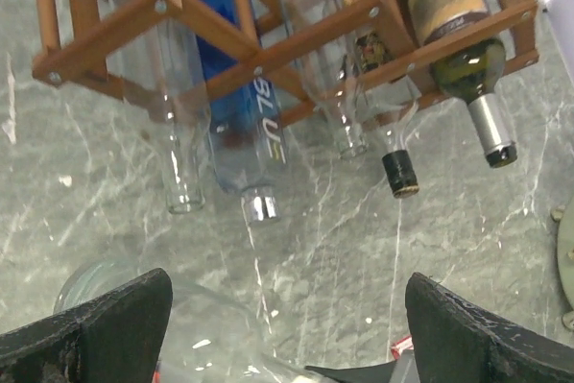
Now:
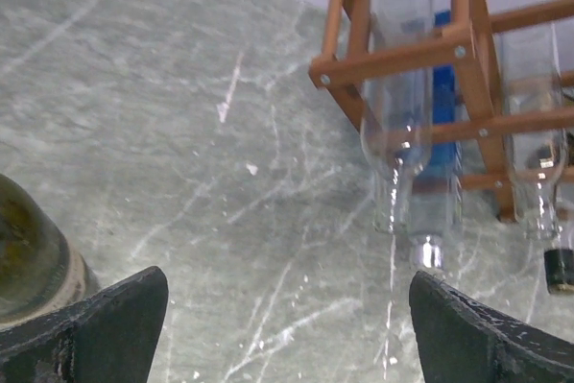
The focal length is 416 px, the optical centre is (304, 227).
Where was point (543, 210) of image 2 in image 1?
[348, 128]
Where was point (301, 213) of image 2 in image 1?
[135, 206]
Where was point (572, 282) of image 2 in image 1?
[410, 183]
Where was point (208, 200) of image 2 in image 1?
[28, 230]
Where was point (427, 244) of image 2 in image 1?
[257, 197]
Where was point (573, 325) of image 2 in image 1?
[444, 212]
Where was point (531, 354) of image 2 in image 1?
on the gripper
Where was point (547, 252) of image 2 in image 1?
[383, 159]
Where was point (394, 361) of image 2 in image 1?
[275, 313]
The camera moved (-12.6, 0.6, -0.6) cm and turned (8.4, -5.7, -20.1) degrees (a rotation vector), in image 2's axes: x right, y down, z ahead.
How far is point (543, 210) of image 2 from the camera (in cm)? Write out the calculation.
Same point in image 1: (348, 128)
Lens distortion: small
With the camera's turn undone = (348, 128) rotated by (-8.4, 5.7, 20.1) degrees = (409, 216)
Shift in x = 409 - 543 = -134 px
Pixels from centre = 409 - 304 = 105 px
Depth = (focal length · move right - pixels from centre · move ahead) / shift = (416 · (-12.6) - 105 · (-0.6)) / (-134) = (-5241.6 - (-63)) / (-134) = -5178.6 / (-134) = 38.6 cm
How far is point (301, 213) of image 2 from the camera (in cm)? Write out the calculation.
Same point in image 1: (135, 206)
Lens distortion: small
With the camera's turn undone = (135, 206) rotated by (-8.4, 5.7, 20.1) degrees = (188, 218)
Shift in x = 188 - 301 = -113 px
Pixels from centre = 188 - 304 = -116 px
Depth = (focal length · move right - pixels from centre · move ahead) / shift = (416 · (-12.6) - (-116) · (-0.6)) / (-113) = (-5241.6 - 69.6) / (-113) = -5311.2 / (-113) = 47.0 cm
